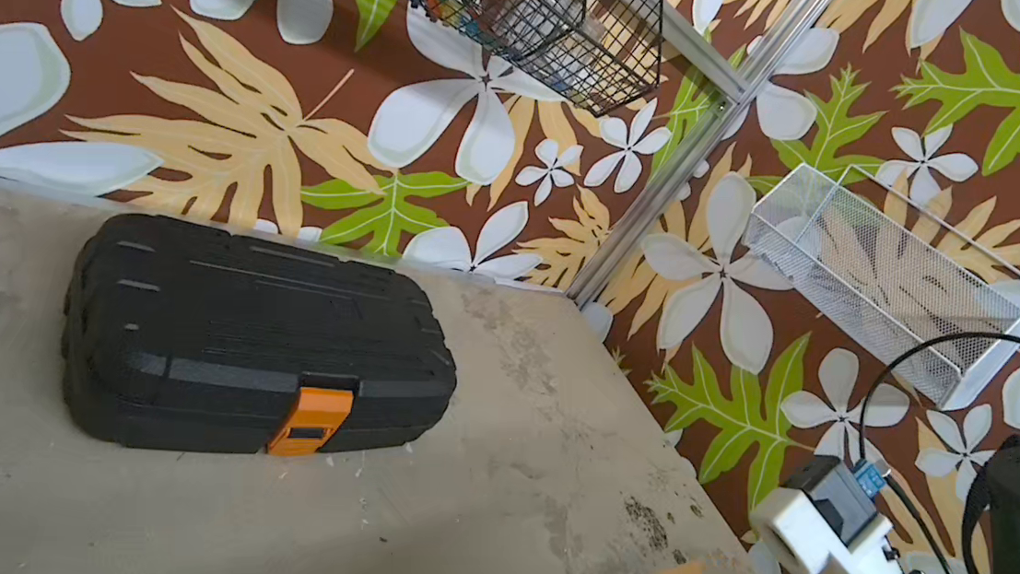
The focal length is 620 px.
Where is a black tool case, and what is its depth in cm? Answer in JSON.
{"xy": [216, 322], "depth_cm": 36.6}
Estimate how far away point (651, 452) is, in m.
0.729
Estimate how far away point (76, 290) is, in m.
0.363
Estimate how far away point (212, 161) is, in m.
0.539
